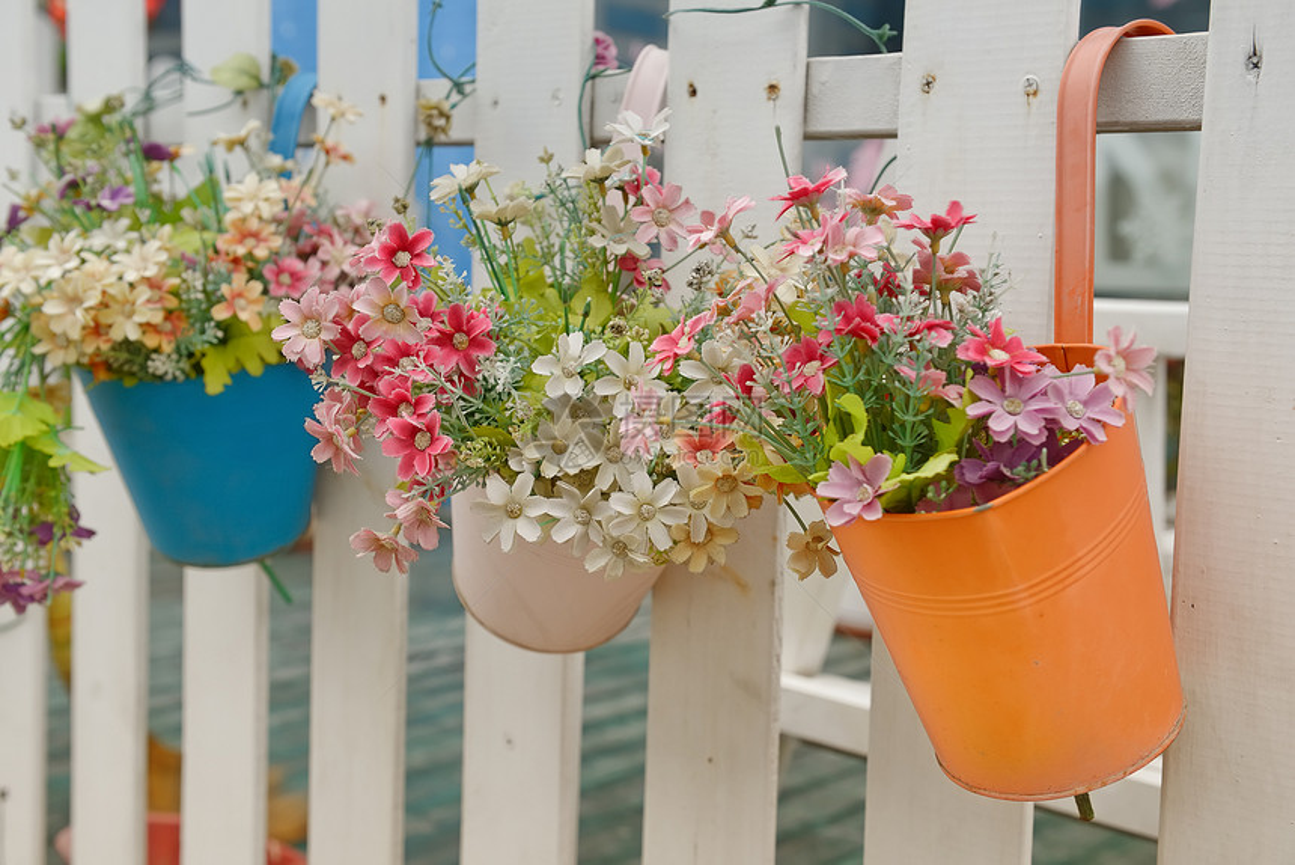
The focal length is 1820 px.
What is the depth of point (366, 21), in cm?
82.6
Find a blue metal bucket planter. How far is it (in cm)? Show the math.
Location: (213, 463)
Edges: (92, 406), (309, 499)
Size in the image = √((309 − 92)² + (499 − 406)²) = 236 px
Real size ≈ 10.3 cm
Distance from the camera = focal length × real size / size in the image = 1820 × 10.3 / 236 = 79.4 cm
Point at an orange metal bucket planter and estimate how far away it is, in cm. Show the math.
Location: (1038, 568)
Edges: (1014, 797), (1098, 32)
Size in the image = √((1098 − 1014)² + (797 − 32)²) = 770 px
Real size ≈ 23.4 cm
Distance from the camera = focal length × real size / size in the image = 1820 × 23.4 / 770 = 55.3 cm
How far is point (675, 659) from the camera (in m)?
0.746
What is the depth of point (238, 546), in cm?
81.2
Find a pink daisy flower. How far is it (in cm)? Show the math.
Location: (999, 350)
Edges: (964, 342), (1045, 362)
Size in the image = √((1045 − 964)² + (362 − 342)²) = 83 px
Real size ≈ 2.4 cm
Distance from the camera = focal length × real size / size in the image = 1820 × 2.4 / 83 = 52.6 cm
